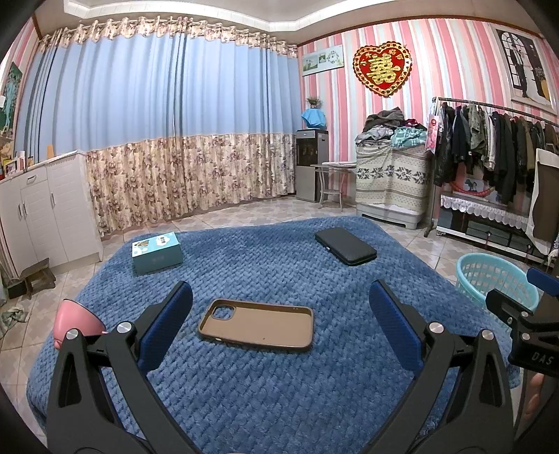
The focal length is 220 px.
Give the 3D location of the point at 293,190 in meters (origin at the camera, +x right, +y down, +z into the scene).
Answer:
(0.223, -0.502, 3.306)

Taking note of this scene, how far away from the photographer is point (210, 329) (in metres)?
0.253

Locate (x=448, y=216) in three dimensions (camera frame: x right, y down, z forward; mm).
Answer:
(1634, -61, 1614)

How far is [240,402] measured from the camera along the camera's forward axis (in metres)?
0.155

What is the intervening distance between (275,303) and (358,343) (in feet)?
0.448

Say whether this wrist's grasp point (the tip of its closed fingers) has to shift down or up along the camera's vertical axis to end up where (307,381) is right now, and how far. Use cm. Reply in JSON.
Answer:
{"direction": "down", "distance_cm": 13.1}

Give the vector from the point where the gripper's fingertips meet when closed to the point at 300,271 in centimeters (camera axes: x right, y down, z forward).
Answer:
(3.9, 5.6, 26.2)

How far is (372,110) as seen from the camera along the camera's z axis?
2274 mm

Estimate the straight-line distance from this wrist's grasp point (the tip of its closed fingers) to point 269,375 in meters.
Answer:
0.143

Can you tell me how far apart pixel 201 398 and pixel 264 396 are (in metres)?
0.067

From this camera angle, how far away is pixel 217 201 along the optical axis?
2677mm

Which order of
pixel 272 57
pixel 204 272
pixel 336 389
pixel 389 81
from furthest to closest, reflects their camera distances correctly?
1. pixel 272 57
2. pixel 389 81
3. pixel 204 272
4. pixel 336 389

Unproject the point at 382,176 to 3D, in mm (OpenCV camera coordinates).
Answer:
(1041, -469, 1969)

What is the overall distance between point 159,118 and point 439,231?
3.130 meters

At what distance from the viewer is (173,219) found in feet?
7.582

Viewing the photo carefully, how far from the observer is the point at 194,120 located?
216.7 cm

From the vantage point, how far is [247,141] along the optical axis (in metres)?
2.685

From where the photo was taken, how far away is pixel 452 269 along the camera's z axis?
3.733 ft

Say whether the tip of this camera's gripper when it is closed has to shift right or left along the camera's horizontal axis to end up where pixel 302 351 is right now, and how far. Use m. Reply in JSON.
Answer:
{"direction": "right", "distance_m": 0.027}

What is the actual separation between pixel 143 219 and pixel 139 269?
2.091 metres

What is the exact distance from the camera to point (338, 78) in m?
2.453

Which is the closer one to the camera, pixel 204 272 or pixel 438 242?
pixel 204 272

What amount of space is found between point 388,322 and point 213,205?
273.0cm

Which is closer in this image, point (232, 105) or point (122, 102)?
point (122, 102)

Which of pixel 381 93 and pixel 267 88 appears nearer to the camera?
pixel 381 93

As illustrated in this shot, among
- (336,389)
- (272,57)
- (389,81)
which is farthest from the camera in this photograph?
(272,57)

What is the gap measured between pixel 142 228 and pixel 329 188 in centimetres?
241.9
